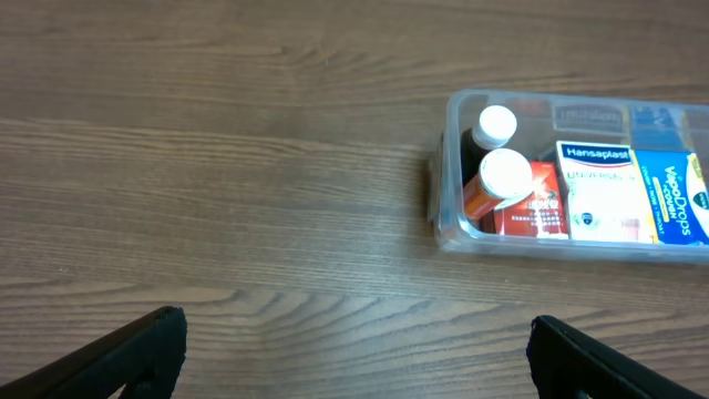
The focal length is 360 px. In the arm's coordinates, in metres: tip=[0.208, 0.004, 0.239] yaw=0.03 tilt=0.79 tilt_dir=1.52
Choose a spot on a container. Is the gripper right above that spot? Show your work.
Container: pixel (658, 126)
Where the gripper would land: (333, 326)
Offset right in the image ≈ 0.301 m
Offset up in the image ≈ 0.179 m
Image right, in the arm's axes = (cos(yaw), sin(yaw)) = (cos(0.03), sin(0.03)) = (1.000, 0.030)
Image up, in the arm's axes = (-sin(yaw), cos(yaw)) = (-0.030, 1.000)
Move = offset right × image right + offset up × image up = 0.301 × (1.000, 0.030) + 0.179 × (-0.030, 1.000) = (0.296, 0.188) m
Target = tip + move = (0.208, 0.004) + (0.296, 0.188) = (0.504, 0.192) m
Distance to move = √(0.296² + 0.188²) = 0.351 m
Lined up (within 0.02 m)? 0.351 ≥ 0.02, so no
